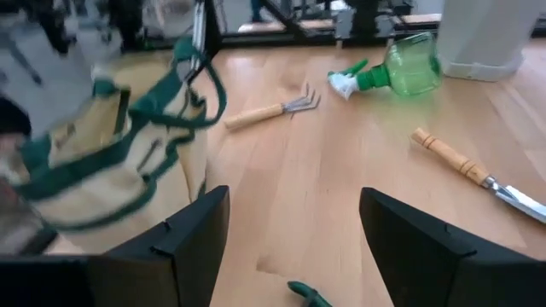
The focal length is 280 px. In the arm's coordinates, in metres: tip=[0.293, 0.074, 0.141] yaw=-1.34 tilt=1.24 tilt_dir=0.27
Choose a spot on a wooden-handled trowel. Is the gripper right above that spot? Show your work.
Wooden-handled trowel: pixel (463, 165)
Where the gripper would land: below the image
Offset right in the image: about 0.187 m
Offset up in the image: about 0.151 m
Image right, in the arm's axes = (cos(yaw), sin(yaw)) = (cos(-1.34), sin(-1.34)) = (0.229, -0.973)
Image up, in the arm's axes = (-sin(yaw), cos(yaw)) = (0.973, 0.229)
Move = offset right * image right + offset up * image up = 0.187 * (0.229, -0.973) + 0.151 * (0.973, 0.229) = (0.190, -0.147) m
New position = tip + move = (0.293, 0.074) + (0.190, -0.147) = (0.483, -0.073) m
Length of the move = sqrt(0.190^2 + (-0.147)^2) = 0.240 m
Lined up (within 0.02 m)? 0.240 >= 0.02, so no
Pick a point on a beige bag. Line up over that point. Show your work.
Beige bag: pixel (108, 175)
Where the gripper would land: below the image
Offset right in the image: about -0.129 m
Offset up in the image: about 0.065 m
Image right, in the arm's axes = (cos(yaw), sin(yaw)) = (cos(-1.34), sin(-1.34)) = (0.229, -0.973)
Image up, in the arm's axes = (-sin(yaw), cos(yaw)) = (0.973, 0.229)
Move = offset right * image right + offset up * image up = -0.129 * (0.229, -0.973) + 0.065 * (0.973, 0.229) = (0.034, 0.140) m
New position = tip + move = (0.293, 0.074) + (0.034, 0.140) = (0.327, 0.214) m
Length of the move = sqrt(0.034^2 + 0.140^2) = 0.144 m
Lined up before the move (within 0.02 m)? 0.144 >= 0.02, so no
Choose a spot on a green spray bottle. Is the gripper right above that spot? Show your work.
Green spray bottle: pixel (408, 72)
Where the gripper would land: below the image
Offset right in the image: about 0.180 m
Offset up in the image: about 0.315 m
Image right, in the arm's axes = (cos(yaw), sin(yaw)) = (cos(-1.34), sin(-1.34)) = (0.229, -0.973)
Image up, in the arm's axes = (-sin(yaw), cos(yaw)) = (0.973, 0.229)
Move = offset right * image right + offset up * image up = 0.180 * (0.229, -0.973) + 0.315 * (0.973, 0.229) = (0.348, -0.103) m
New position = tip + move = (0.293, 0.074) + (0.348, -0.103) = (0.641, -0.029) m
Length of the move = sqrt(0.348^2 + (-0.103)^2) = 0.363 m
Lined up (within 0.02 m)? 0.363 >= 0.02, so no
